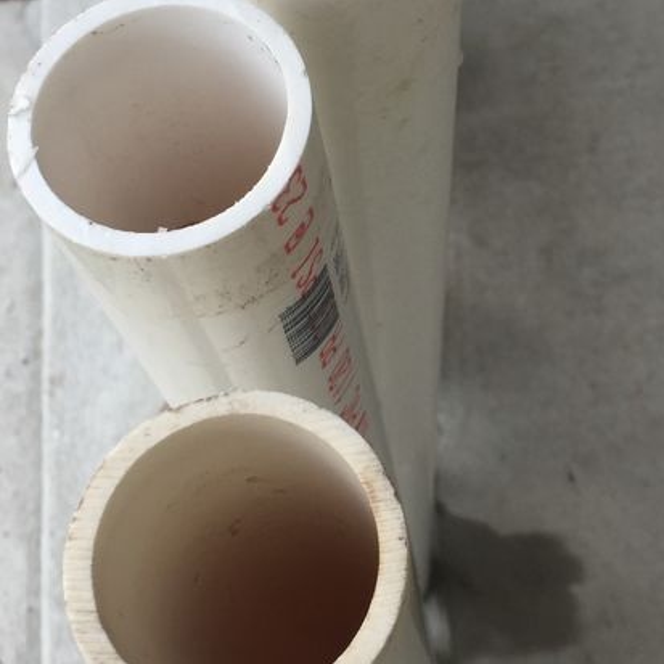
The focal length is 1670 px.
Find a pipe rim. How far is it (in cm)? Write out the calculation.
Pixel: (187, 233)
Opposite edges: (20, 185), (303, 66)
Size in the image = √((303 - 20)² + (185 - 66)²) = 307 px
Physical size ≈ 6.0 cm
Distance = focal length × physical size / size in the image = 1670 × 6.0 / 307 = 32.6 cm
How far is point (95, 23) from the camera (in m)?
0.336
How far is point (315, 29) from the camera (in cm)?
35.4
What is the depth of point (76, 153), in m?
0.350
